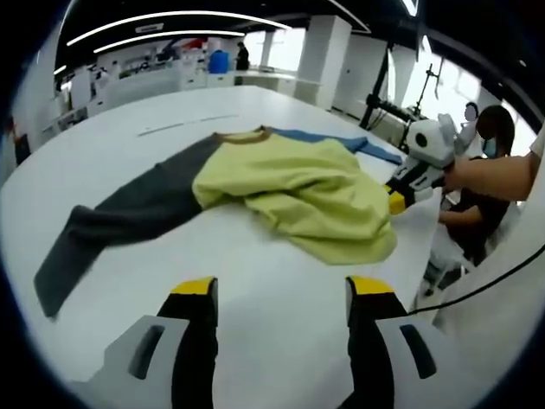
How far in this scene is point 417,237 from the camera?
22.3cm

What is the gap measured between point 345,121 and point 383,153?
274 millimetres

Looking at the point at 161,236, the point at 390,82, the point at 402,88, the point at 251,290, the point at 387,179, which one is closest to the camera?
the point at 251,290

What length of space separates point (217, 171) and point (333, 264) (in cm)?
19.3

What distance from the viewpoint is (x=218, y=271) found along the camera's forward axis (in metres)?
0.159

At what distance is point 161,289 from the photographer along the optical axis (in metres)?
0.133

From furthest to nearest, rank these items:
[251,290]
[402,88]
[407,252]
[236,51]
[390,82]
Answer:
[236,51] > [402,88] > [390,82] > [407,252] > [251,290]

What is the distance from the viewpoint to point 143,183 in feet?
0.733

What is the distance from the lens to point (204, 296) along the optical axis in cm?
8.3

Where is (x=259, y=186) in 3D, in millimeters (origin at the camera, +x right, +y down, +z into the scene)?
(-14, -21, 210)

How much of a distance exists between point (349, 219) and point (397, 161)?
1.250 feet

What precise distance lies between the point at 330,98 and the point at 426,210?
177.35 inches

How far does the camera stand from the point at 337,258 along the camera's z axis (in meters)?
0.183

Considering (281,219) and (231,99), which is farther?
(231,99)

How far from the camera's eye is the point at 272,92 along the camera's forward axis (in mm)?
897

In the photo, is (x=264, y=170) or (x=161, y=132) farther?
(x=161, y=132)

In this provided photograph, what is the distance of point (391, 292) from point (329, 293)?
0.291 ft

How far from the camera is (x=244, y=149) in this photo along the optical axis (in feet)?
1.074

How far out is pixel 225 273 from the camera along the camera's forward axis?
159 millimetres

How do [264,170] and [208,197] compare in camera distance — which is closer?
[208,197]

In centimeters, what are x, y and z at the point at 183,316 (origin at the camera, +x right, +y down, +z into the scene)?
(-4.2, 5.2, 6.6)

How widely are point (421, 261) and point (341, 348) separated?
17.6 cm

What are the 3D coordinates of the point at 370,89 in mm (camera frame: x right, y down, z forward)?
(2376, -2828, 3374)
